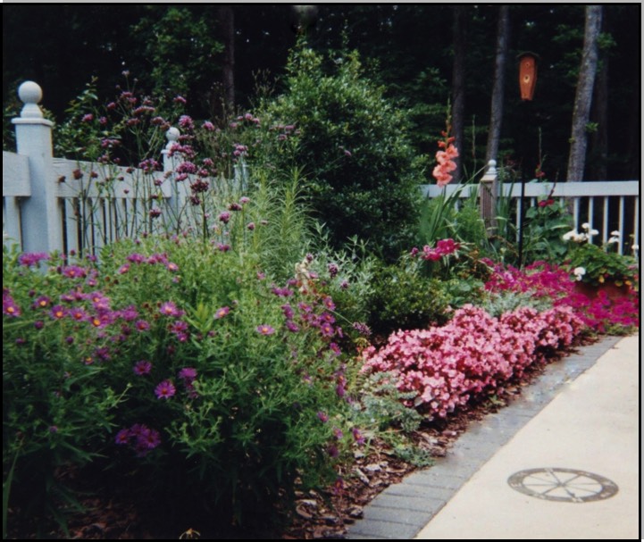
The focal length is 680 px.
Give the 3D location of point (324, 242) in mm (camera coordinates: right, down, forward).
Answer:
(24, -256, 6086)

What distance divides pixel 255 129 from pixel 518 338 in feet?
10.4

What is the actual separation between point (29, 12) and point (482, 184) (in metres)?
13.3

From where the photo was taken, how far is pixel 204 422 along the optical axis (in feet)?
7.14

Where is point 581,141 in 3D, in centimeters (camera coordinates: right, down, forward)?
(486, -243, 1274)

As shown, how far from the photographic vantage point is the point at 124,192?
4.43m

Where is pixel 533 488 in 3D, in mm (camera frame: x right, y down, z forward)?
(841, 865, 2699)

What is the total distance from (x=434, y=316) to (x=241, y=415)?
290 cm

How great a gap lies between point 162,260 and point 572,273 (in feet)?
17.4

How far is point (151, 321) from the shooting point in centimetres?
215

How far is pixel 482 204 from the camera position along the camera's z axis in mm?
7930

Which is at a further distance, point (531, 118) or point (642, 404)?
point (531, 118)

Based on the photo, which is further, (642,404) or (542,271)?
(542,271)

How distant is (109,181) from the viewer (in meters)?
4.29

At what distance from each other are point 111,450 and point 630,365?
12.2 ft

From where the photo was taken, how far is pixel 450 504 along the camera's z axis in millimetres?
2541

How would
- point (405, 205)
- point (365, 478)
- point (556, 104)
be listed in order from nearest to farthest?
point (365, 478) < point (405, 205) < point (556, 104)

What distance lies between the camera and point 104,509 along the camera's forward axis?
2273 mm

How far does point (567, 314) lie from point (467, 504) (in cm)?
327

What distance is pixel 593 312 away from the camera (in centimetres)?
612

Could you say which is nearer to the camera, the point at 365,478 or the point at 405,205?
the point at 365,478

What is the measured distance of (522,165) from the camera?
722 centimetres

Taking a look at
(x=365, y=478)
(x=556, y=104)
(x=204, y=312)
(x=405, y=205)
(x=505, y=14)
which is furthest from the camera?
(x=556, y=104)
